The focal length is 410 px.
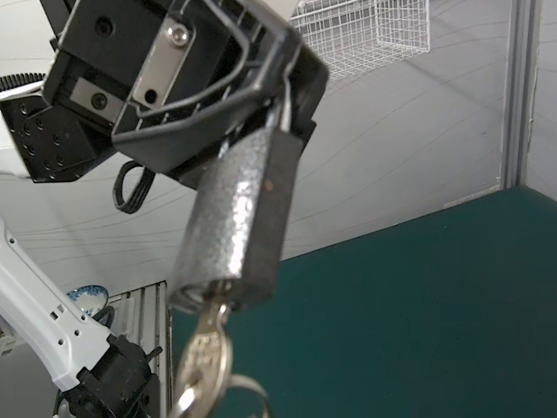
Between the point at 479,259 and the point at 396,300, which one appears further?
the point at 479,259

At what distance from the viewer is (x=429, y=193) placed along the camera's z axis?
86.3 cm

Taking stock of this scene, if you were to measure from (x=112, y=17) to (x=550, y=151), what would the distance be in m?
0.86

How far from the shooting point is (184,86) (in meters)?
0.13

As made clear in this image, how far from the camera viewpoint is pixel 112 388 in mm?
428

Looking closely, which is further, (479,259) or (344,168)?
(344,168)

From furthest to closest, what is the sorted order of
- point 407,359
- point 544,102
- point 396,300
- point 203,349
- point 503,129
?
point 503,129, point 544,102, point 396,300, point 407,359, point 203,349

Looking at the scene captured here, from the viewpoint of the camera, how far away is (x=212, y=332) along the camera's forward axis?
7.3cm

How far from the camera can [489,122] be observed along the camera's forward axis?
2.733ft

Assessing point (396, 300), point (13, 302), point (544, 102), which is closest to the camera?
point (13, 302)

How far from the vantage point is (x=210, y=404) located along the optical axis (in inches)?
2.77

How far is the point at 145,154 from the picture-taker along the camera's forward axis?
0.13 m

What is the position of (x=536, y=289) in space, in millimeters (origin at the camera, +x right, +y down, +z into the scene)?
(361, 108, 634)

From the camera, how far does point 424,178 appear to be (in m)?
0.85

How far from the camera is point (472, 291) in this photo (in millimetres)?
649

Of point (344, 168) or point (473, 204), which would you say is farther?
point (473, 204)

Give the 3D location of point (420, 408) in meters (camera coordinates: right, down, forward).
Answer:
(0.161, 0.218, 0.503)

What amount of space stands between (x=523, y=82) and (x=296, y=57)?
848 mm

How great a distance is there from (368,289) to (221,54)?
602mm

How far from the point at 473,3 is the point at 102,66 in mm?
759

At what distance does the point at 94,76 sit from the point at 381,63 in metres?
0.65

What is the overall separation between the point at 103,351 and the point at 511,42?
0.81 metres

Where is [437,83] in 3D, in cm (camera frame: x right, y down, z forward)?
(27.8, -21.0, 77.4)
